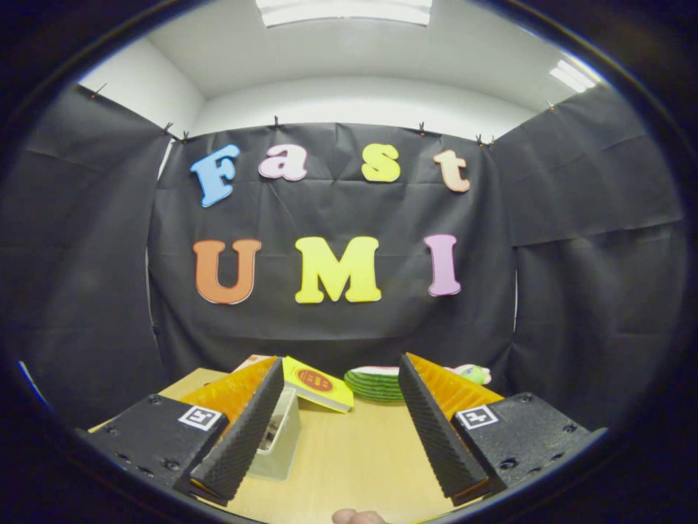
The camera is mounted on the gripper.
(1) Which of these two is further from the camera: the spot at pixel (438, 114), the spot at pixel (524, 330)?
Solution: The spot at pixel (438, 114)
(2) Which of these two is further from the camera: the spot at pixel (235, 116), the spot at pixel (238, 255)?
Solution: The spot at pixel (235, 116)
(3) Which of these two is further from the camera: the spot at pixel (342, 344), the spot at pixel (347, 379)?
Solution: The spot at pixel (342, 344)
(4) I want to know how far the spot at pixel (438, 114) is from the spot at pixel (342, 344). (in cm)
Solution: Approximately 163.5 centimetres
(5) Looking at this photo, what's the depth of the spot at pixel (421, 137)? (in cm)
Solution: Approximately 108.2 centimetres
